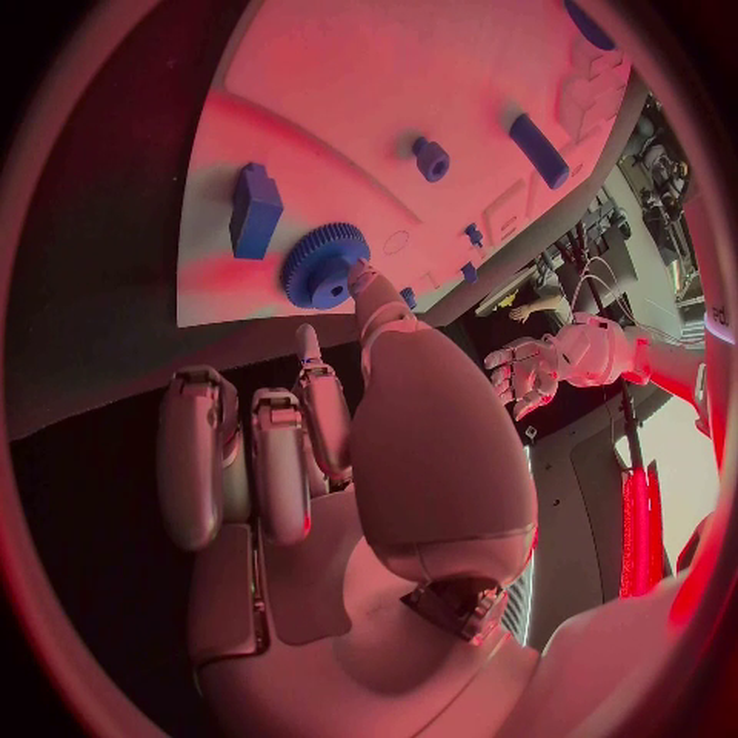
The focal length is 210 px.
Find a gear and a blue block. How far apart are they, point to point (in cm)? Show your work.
Gear: at (323, 266), depth ≈ 11.5 cm
Blue block: at (254, 208), depth ≈ 5.3 cm
Difference across the image ≈ 1.3 cm
Depth difference = 11.5 − 5.3 = 6.2 cm
Straight-line distance = √(difference across the image² + depth difference²) = √(1.3² + 6.2²) = 6.3 cm
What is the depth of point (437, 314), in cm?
49.5
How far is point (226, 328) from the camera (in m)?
0.140
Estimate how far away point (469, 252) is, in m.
0.242
